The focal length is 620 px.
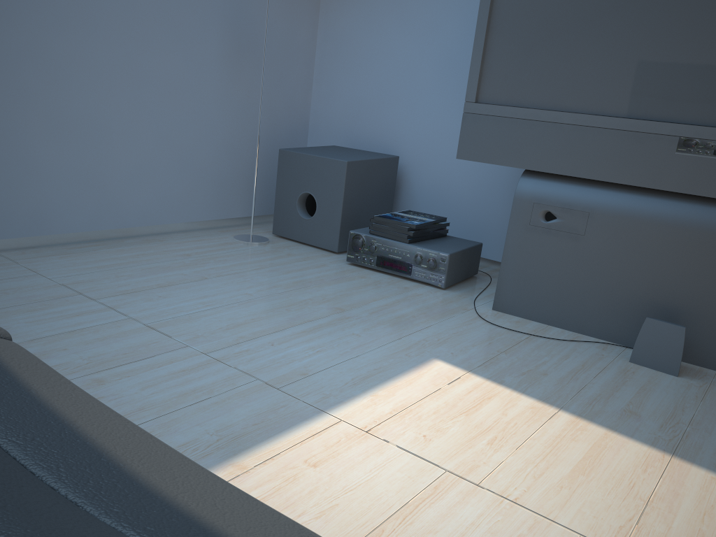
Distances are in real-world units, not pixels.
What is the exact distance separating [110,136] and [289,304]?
1.07 metres

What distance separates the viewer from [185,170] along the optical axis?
2.74 m

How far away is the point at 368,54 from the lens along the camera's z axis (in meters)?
3.02

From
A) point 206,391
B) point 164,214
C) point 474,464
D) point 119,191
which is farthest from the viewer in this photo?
point 164,214

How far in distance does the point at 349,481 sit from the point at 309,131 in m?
2.50

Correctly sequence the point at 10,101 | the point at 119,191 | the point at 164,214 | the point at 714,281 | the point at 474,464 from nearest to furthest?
the point at 474,464 → the point at 714,281 → the point at 10,101 → the point at 119,191 → the point at 164,214

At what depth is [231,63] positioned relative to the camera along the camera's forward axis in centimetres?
280

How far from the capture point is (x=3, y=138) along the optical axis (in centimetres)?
211

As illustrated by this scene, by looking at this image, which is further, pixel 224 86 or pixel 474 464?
pixel 224 86

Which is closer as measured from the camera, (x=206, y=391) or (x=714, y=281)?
(x=206, y=391)

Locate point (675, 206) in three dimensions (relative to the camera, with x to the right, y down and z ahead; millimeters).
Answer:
(951, -186, 1861)

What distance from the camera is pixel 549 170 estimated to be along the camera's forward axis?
2043 mm

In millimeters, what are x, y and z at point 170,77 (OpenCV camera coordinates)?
(-775, -793, 2570)

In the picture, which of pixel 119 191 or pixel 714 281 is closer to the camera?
pixel 714 281

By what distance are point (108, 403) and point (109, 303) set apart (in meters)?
0.62

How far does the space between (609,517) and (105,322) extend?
129 cm

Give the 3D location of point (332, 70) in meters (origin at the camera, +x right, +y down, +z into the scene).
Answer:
(-0.13, -1.01, 3.17)

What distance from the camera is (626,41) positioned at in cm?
188

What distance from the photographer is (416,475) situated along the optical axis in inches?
44.2

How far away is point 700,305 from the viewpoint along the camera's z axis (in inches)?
72.4

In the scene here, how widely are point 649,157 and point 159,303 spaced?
1.54 m

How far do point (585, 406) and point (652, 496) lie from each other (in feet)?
1.17

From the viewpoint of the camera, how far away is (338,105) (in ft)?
10.4
